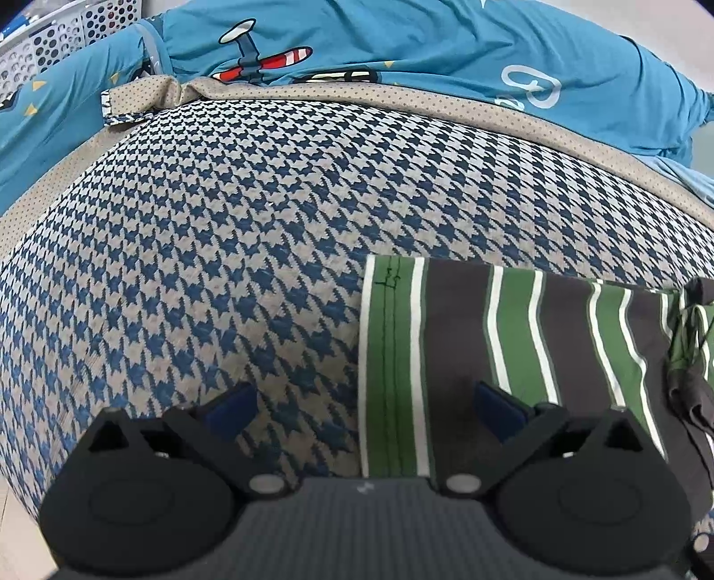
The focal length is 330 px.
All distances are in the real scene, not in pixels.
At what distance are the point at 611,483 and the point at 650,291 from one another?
21.6 cm

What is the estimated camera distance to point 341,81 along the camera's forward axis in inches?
13.38

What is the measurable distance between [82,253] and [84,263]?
1.6 cm

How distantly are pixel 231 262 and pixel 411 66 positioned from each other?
30.4cm

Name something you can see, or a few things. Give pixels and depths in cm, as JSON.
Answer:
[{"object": "striped garment", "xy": [512, 357], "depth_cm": 17.0}, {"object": "houndstooth cushion", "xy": [201, 232], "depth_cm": 22.5}]

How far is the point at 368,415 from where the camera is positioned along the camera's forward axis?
15.0 cm

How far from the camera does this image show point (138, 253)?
212mm

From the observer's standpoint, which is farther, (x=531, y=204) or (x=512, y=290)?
(x=531, y=204)

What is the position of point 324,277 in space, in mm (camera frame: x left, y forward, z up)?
(25, 205, 19)

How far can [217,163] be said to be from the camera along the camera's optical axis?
0.272 m

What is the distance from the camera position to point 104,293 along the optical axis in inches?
7.45

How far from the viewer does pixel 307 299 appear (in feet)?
0.641

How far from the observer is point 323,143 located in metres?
0.280

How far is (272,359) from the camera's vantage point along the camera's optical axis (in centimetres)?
17.1

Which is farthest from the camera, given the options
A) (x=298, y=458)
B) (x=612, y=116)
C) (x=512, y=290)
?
(x=612, y=116)

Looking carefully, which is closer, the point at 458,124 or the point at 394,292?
the point at 394,292

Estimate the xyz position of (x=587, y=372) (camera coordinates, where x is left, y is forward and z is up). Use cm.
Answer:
(-13.2, 16.3, -3.8)

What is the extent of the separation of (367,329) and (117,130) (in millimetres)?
494
